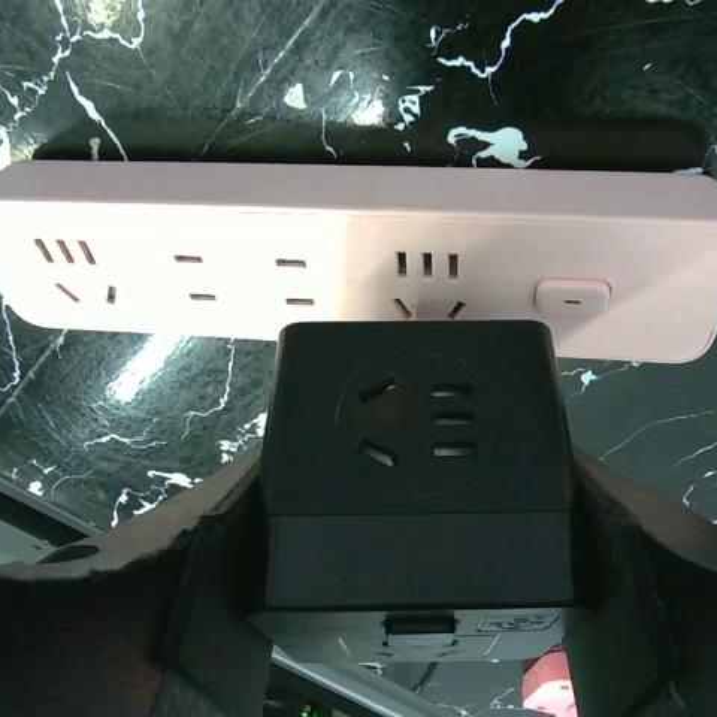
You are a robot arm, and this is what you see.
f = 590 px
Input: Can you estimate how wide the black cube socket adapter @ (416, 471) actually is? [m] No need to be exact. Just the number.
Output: 0.05
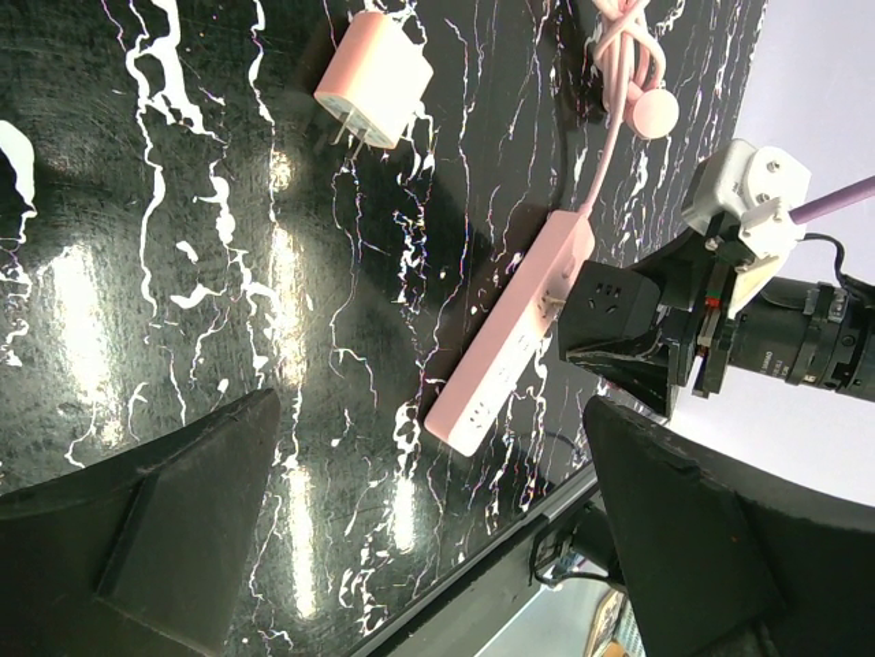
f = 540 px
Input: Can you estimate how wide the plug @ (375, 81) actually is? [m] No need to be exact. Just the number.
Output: 0.04
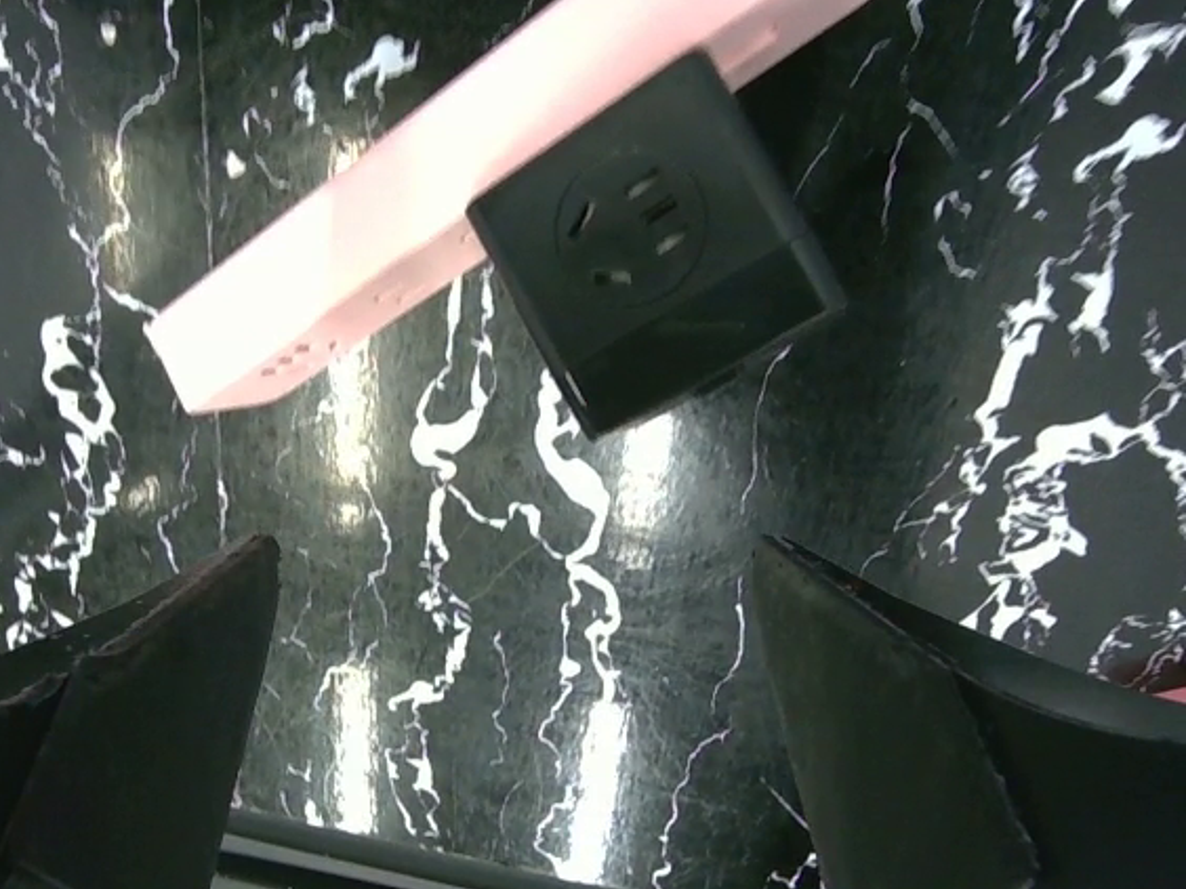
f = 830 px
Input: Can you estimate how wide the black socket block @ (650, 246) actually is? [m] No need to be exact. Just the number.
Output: 0.06
